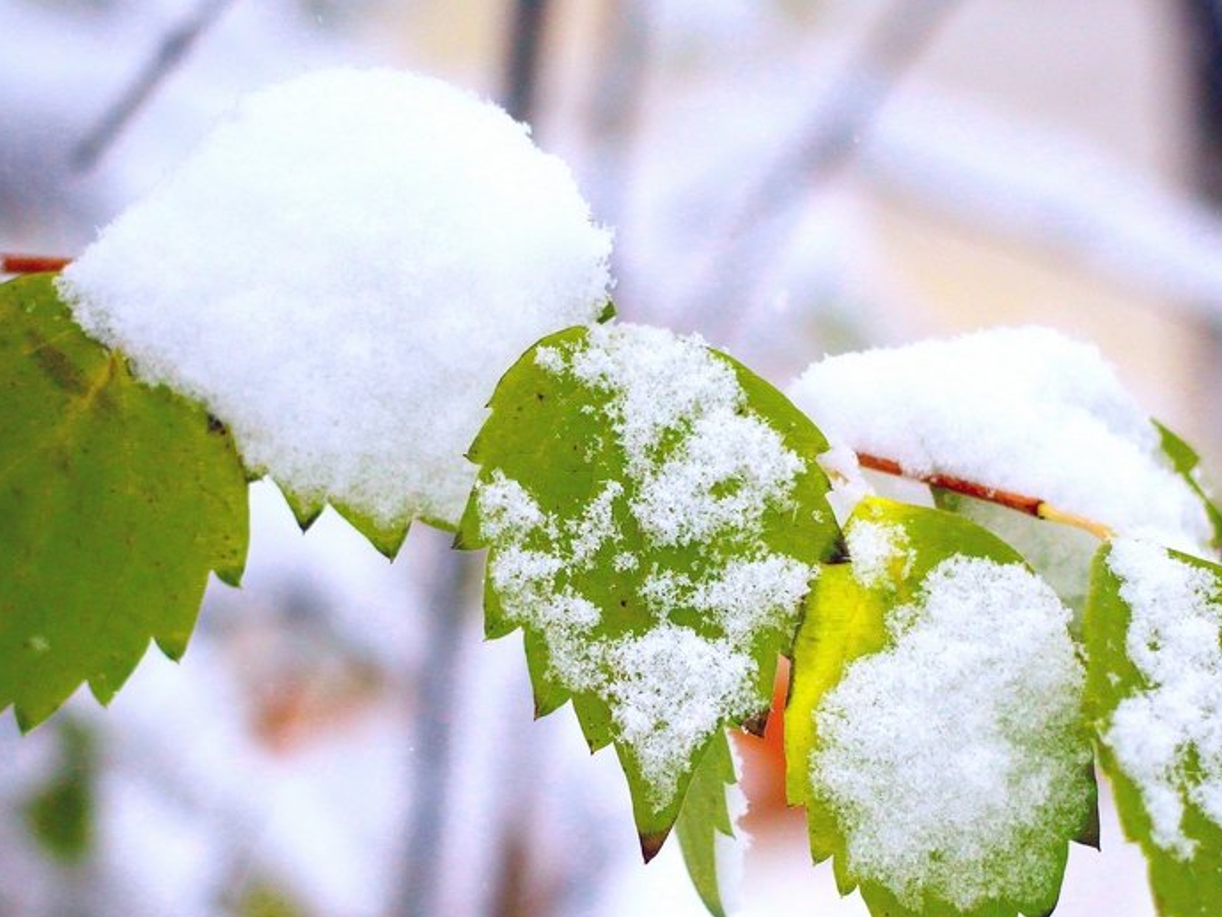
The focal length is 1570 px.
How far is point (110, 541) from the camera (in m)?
0.17
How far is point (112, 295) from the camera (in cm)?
17.0
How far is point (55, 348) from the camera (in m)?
0.17
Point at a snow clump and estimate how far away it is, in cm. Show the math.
Pixel: (350, 282)
Edge pixels: (86, 329), (609, 240)
Size in pixels = √((609 − 86)² + (329 − 240)²) = 531 px
Physical size ≈ 5.8 cm
Depth = focal length × physical size / size in pixels = 1570 × 5.8 / 531 = 17.1 cm
